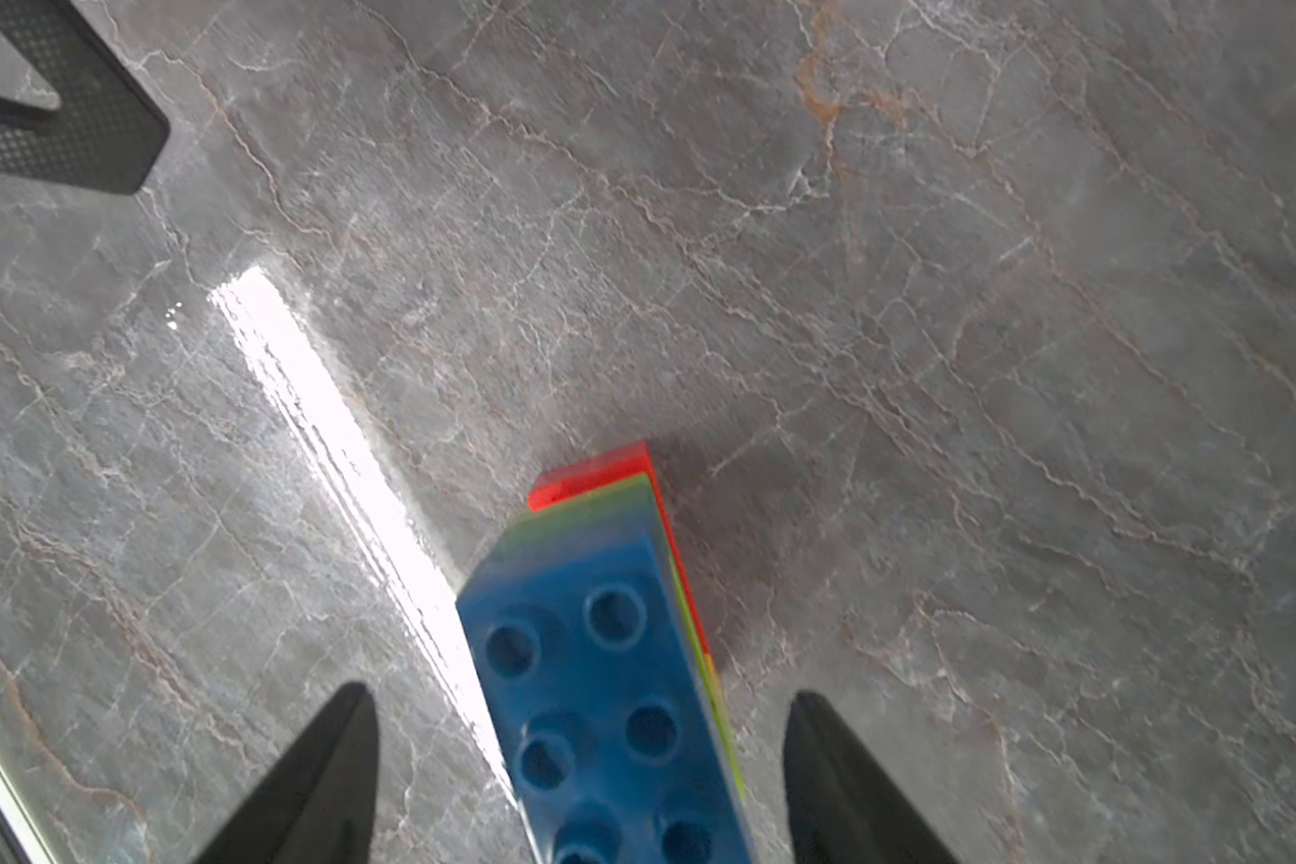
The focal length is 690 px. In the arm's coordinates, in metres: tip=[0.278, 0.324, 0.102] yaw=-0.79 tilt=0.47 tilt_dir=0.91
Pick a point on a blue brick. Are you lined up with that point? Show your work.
Blue brick: at (620, 761)
Spot straight below the gripper: (575, 716)
Offset right in the image ≈ 0.006 m
Offset up in the image ≈ -0.006 m
Image right, in the arm's axes = (cos(yaw), sin(yaw)) = (cos(-0.79), sin(-0.79)) = (0.704, -0.710)
Image up, in the arm's axes = (-sin(yaw), cos(yaw)) = (0.710, 0.704)
Move = offset right × image right + offset up × image up = 0.006 × (0.704, -0.710) + (-0.006) × (0.710, 0.704) = (0.000, -0.008) m
Goal = tip + move = (0.278, 0.324) + (0.000, -0.008) = (0.278, 0.316) m
Distance to move = √(0.000² + (-0.008)²) = 0.008 m
Lined up (within 0.02 m)? 0.008 < 0.02, so yes
